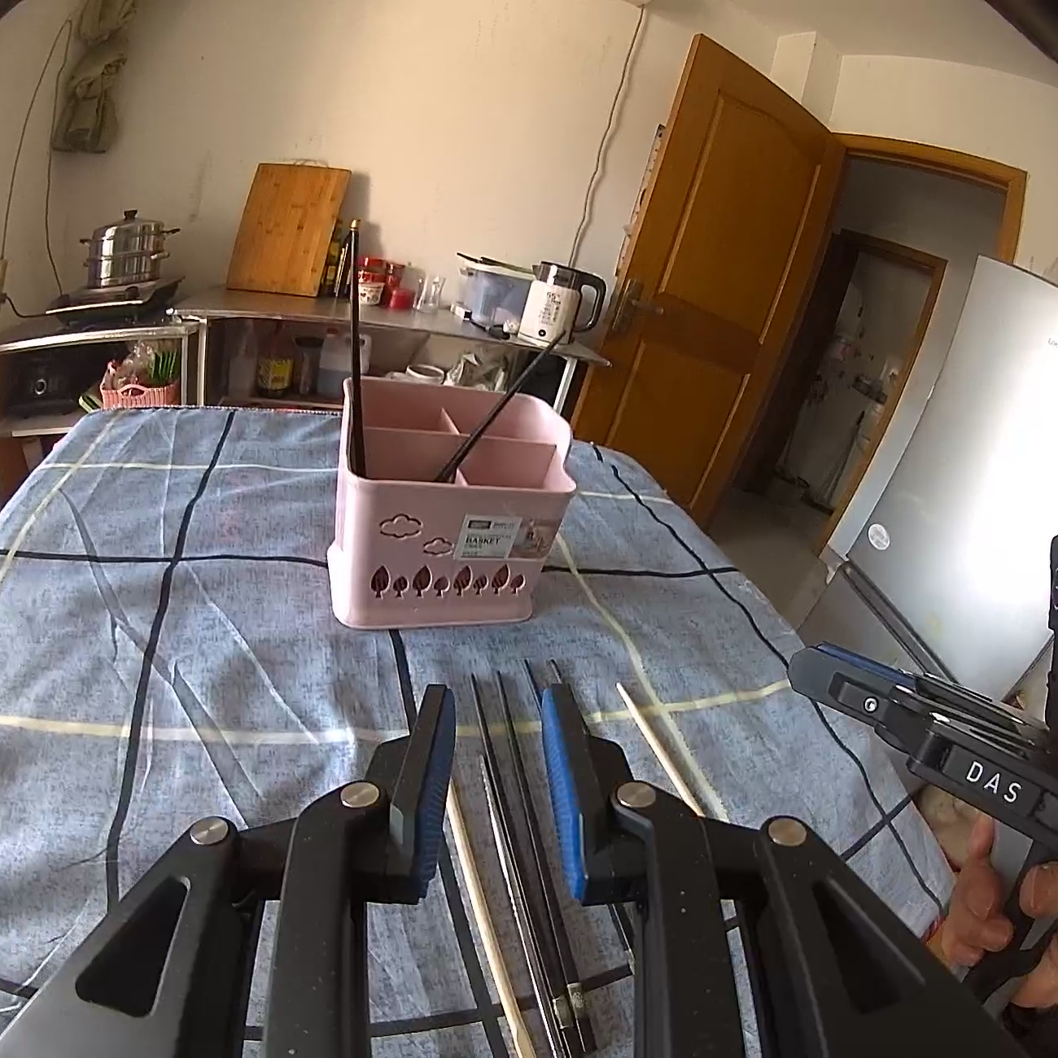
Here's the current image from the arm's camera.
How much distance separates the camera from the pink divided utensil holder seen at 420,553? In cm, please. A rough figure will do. 31 cm
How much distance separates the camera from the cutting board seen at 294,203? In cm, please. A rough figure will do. 112 cm
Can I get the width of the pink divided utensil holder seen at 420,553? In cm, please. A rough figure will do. 14 cm
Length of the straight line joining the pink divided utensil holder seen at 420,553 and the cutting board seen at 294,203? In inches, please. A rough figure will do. 59 in
